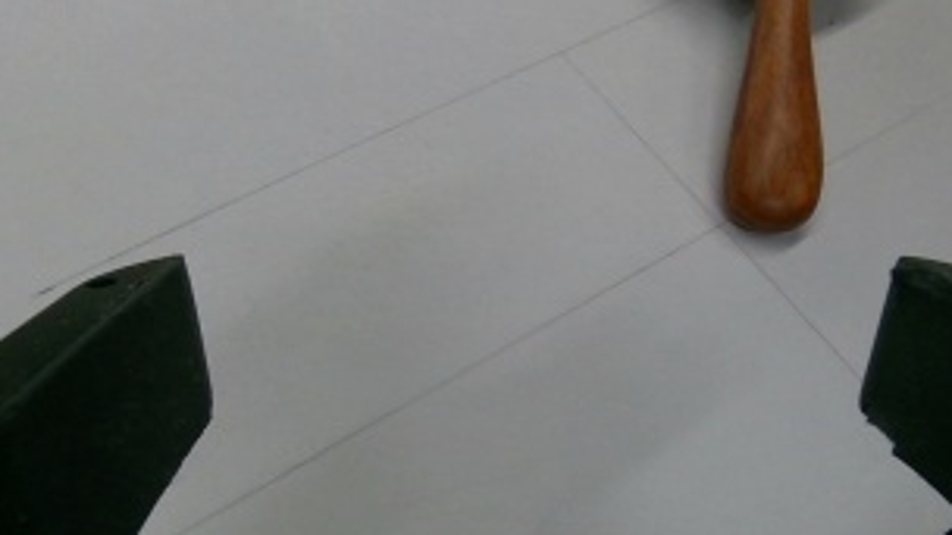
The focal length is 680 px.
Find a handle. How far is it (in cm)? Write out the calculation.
Location: (775, 161)
Edge pixels: (740, 100), (815, 100)
Apparent size = 815 - 740 = 75 px
Actual size ≈ 2.3 cm
Depth = focal length · actual size / apparent size = 680 · 2.3 / 75 = 20.9 cm
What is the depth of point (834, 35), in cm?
25.5
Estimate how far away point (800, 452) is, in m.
0.19
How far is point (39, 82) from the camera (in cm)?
24.4
